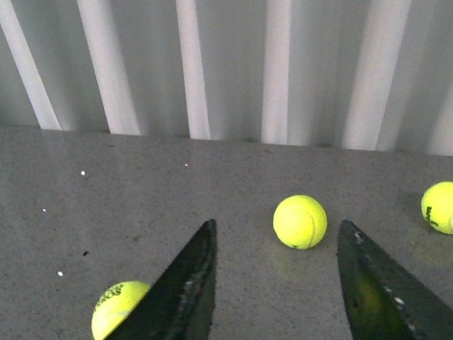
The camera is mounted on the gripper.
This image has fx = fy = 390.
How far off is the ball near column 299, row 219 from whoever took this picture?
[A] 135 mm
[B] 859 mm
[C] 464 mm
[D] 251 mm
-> [C] 464 mm
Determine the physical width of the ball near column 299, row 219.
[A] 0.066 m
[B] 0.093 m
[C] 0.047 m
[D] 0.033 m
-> [A] 0.066 m
